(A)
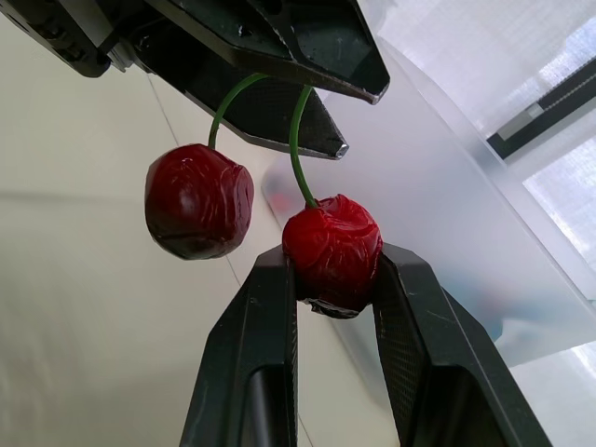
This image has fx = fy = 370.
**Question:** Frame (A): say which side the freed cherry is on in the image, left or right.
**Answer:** Left

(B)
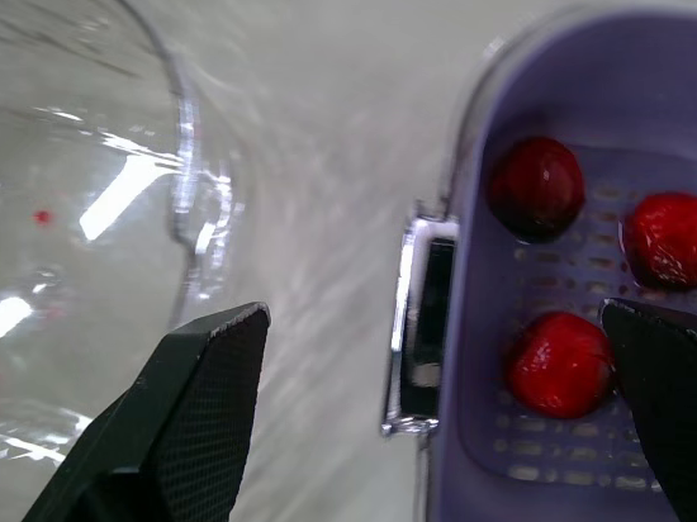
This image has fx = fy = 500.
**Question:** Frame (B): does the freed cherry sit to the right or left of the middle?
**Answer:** Right

